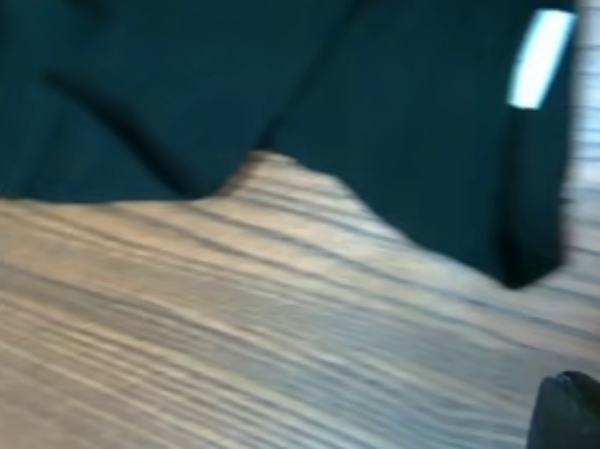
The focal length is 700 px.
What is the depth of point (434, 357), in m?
0.205
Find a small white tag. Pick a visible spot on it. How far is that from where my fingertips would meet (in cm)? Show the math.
Where the fingertips would meet: pixel (203, 407), depth ≈ 9.5 cm
Small white tag: pixel (553, 22), depth ≈ 19.2 cm
Forward = object depth - fingertip depth = 19.2 - 9.5 = 9.7 cm
Right of the fingertips ≈ 9.6 cm
Down from the fingertips ≈ -7.0 cm
Straight-line distance = √(forward² + right² + down²) = √(9.7² + 9.6² + (-7.0)²) = 15.3 cm
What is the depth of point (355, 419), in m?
0.216
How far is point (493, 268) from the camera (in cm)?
19.7
